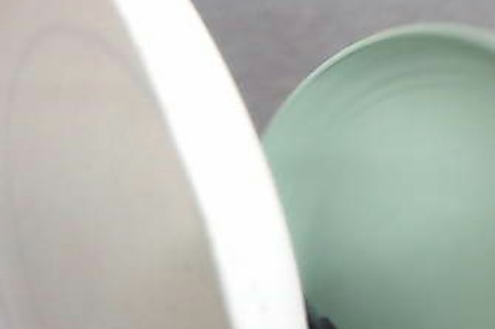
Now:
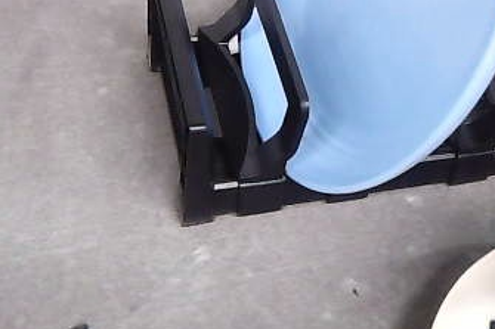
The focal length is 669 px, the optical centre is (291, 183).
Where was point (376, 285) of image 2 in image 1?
out of view
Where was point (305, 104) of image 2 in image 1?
out of view
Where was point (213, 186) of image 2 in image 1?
out of view
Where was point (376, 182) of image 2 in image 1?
out of view
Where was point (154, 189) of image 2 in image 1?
out of view
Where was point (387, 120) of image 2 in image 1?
out of view
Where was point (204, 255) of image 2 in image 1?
out of view
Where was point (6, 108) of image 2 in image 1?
out of view
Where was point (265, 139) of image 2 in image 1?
out of view
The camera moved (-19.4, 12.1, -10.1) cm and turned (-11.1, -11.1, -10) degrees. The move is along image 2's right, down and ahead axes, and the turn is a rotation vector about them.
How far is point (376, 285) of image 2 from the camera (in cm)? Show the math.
Match in image 1: out of view, so can't triangulate
Depth ≈ 34.7 cm
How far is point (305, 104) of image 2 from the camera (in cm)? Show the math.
Match in image 1: out of view, so can't triangulate
Depth ≈ 30.7 cm
